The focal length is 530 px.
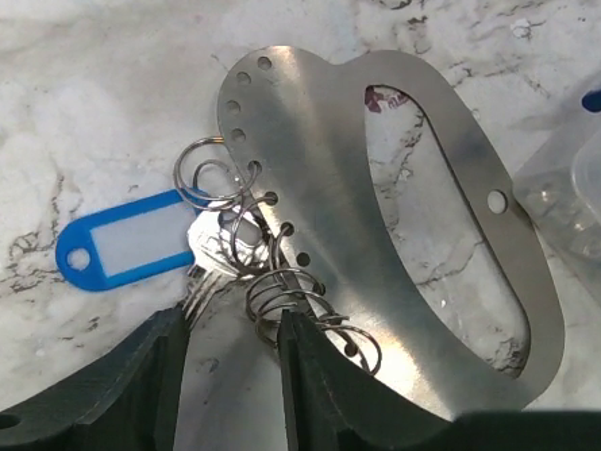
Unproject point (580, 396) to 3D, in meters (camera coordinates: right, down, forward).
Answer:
(0.097, 0.060, 0.188)

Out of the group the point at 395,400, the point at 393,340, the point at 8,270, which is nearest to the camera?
the point at 395,400

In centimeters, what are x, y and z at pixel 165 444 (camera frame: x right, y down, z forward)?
(-3.2, 5.2, 12.1)

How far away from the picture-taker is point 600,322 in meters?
0.192

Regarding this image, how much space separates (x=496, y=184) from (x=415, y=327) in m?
0.056

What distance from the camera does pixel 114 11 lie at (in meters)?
0.155

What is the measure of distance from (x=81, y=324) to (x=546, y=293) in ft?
0.498

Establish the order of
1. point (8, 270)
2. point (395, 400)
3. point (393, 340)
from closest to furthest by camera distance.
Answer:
1. point (395, 400)
2. point (8, 270)
3. point (393, 340)

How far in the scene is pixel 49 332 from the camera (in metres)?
0.143

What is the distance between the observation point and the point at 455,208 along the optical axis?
0.180m

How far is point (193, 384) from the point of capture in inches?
6.02

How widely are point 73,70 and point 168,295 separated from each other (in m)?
0.070

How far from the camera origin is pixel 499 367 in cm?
18.0

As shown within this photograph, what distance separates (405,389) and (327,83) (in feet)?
0.327

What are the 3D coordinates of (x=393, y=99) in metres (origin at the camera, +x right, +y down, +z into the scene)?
(0.030, -0.040, 0.176)

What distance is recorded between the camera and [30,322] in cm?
14.2

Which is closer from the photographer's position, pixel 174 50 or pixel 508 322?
pixel 174 50

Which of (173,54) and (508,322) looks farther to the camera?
(508,322)

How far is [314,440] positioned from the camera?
8.3 centimetres

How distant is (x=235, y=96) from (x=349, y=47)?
0.133 feet

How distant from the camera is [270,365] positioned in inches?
6.28

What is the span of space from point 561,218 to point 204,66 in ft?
0.399

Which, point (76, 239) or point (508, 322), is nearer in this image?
point (76, 239)
